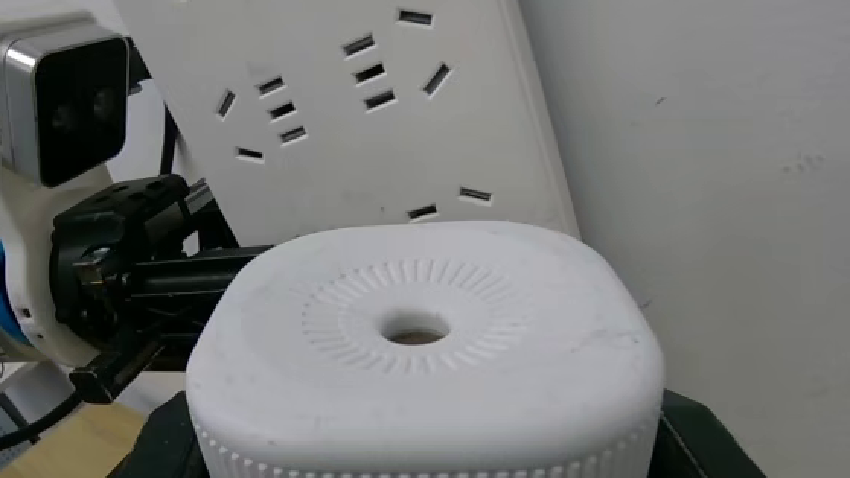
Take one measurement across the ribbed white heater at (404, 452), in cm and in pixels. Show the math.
True span: about 4.9 cm
Opposite edges: (204, 452), (649, 452)
Apparent span = 649 - 204 = 445 px
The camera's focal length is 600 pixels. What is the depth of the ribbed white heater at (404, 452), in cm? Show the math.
Distance from the camera = focal length * true span / apparent span = 600 * 4.9 / 445 = 6.6 cm
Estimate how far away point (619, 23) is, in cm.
13.5
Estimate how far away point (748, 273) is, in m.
0.149
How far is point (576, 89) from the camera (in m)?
0.147
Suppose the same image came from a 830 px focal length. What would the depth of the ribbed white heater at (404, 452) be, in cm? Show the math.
Distance from the camera = focal length * true span / apparent span = 830 * 4.9 / 445 = 9.1 cm
